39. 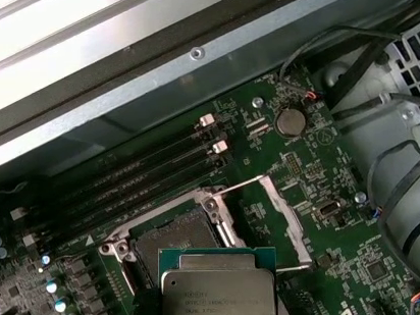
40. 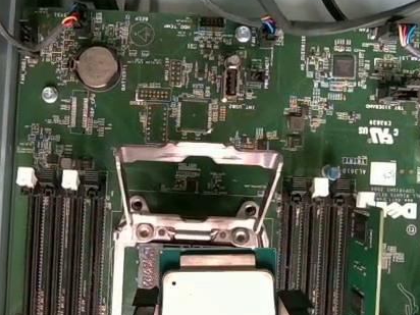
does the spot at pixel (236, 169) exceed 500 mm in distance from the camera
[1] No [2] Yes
[1]
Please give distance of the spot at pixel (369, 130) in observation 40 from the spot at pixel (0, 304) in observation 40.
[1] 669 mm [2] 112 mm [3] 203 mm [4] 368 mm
[3]
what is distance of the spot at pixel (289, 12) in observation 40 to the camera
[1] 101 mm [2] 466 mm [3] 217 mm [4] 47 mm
[3]
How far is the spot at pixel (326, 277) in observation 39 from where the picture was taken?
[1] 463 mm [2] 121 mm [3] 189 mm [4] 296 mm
[4]
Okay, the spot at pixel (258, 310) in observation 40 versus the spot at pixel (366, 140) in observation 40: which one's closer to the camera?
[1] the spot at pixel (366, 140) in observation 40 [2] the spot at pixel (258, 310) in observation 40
[2]
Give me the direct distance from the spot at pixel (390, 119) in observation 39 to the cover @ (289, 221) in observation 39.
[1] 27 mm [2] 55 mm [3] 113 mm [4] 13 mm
[3]
